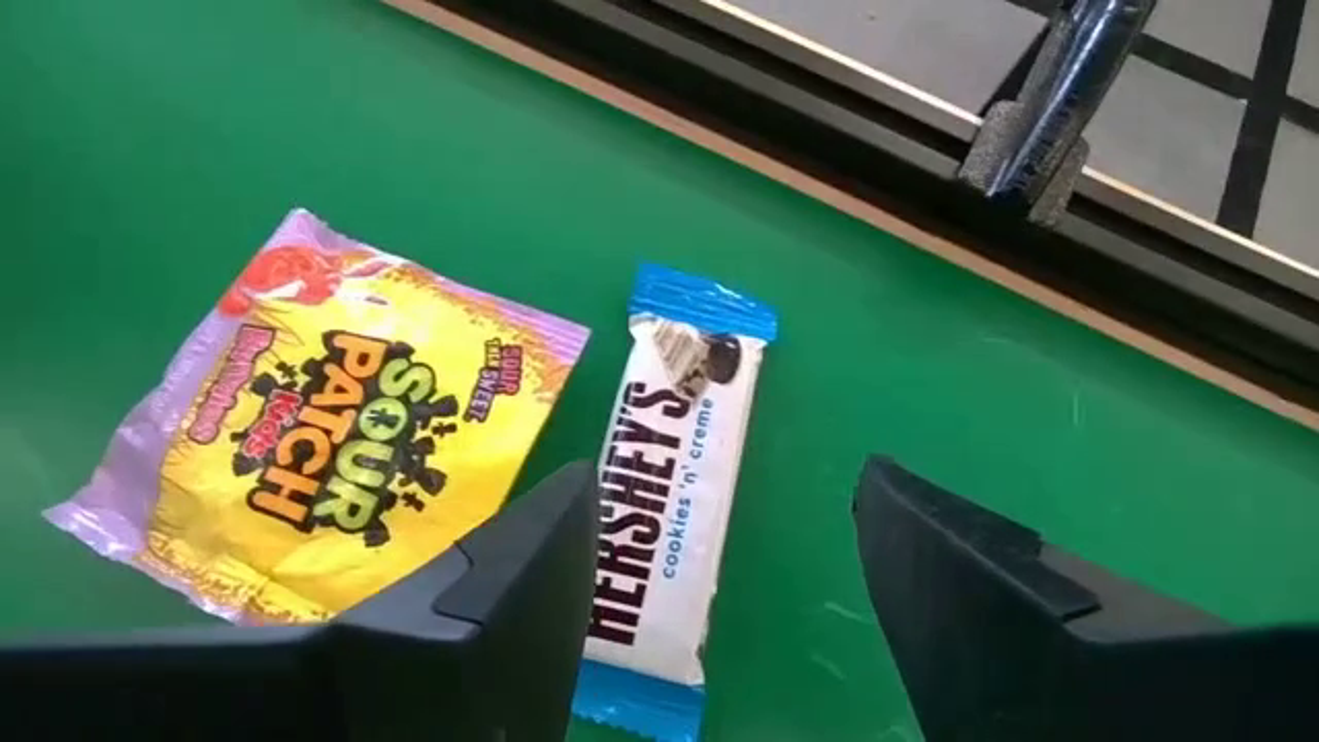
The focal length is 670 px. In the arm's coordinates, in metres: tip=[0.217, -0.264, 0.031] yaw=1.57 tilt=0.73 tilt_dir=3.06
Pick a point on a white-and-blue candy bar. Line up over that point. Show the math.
White-and-blue candy bar: pixel (670, 514)
Where the gripper would land: (714, 511)
Offset right in the picture ≈ -0.009 m
Offset up in the picture ≈ 0.000 m
Picture right, in the arm's axes = (cos(yaw), sin(yaw)) = (cos(1.57), sin(1.57)) = (0.001, 1.000)
Picture up, in the arm's axes = (-sin(yaw), cos(yaw)) = (-1.000, 0.001)
Move = offset right × picture right + offset up × picture up = -0.009 × (0.001, 1.000) + 0.000 × (-1.000, 0.001) = (0.000, -0.009) m
New position = tip + move = (0.217, -0.264) + (0.000, -0.009) = (0.217, -0.273) m
Distance to move = √(0.000² + (-0.009)²) = 0.009 m
Lined up to begin with (within 0.02 m)? 0.009 < 0.02, so yes
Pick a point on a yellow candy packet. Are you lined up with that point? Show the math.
Yellow candy packet: pixel (328, 421)
Where the gripper would land: (714, 511)
Offset right in the picture ≈ -0.076 m
Offset up in the picture ≈ 0.016 m
Picture right, in the arm's axes = (cos(yaw), sin(yaw)) = (cos(1.57), sin(1.57)) = (0.001, 1.000)
Picture up, in the arm's axes = (-sin(yaw), cos(yaw)) = (-1.000, 0.001)
Move = offset right × picture right + offset up × picture up = -0.076 × (0.001, 1.000) + 0.016 × (-1.000, 0.001) = (-0.016, -0.076) m
New position = tip + move = (0.217, -0.264) + (-0.016, -0.076) = (0.201, -0.340) m
Distance to move = √((-0.016)² + (-0.076)²) = 0.078 m
Lined up (within 0.02 m)? 0.078 ≥ 0.02, so no
